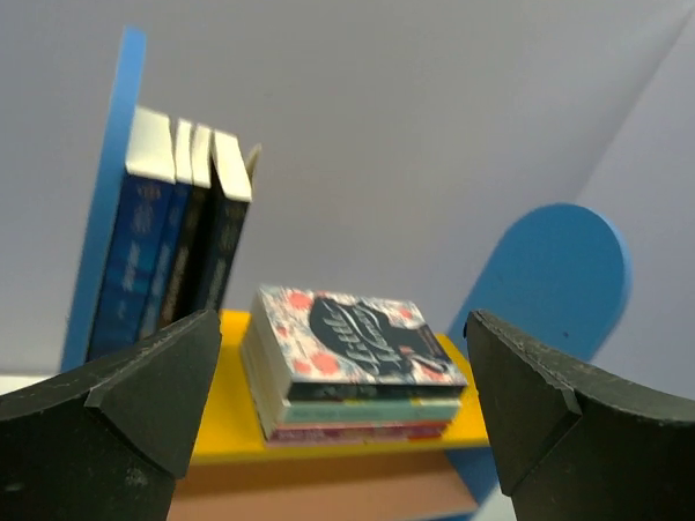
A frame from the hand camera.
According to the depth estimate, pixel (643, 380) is 77 cm from the camera.
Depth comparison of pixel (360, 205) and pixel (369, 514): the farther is pixel (360, 205).
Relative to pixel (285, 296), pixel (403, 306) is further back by 8 cm.
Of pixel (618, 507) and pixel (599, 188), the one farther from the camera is pixel (599, 188).
